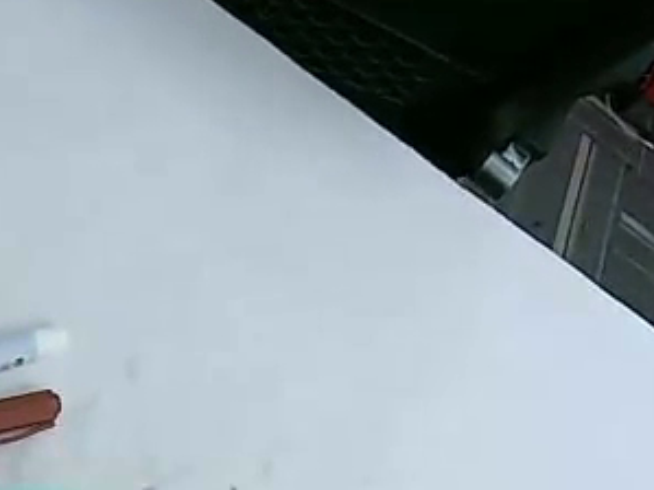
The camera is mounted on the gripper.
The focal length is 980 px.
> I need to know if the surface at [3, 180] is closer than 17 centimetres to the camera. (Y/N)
N
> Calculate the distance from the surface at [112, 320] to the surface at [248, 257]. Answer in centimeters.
7.6
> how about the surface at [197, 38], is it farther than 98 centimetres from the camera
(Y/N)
N
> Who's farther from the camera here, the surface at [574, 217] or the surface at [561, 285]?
surface at [574, 217]
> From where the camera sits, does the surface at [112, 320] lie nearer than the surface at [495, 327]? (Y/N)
Y
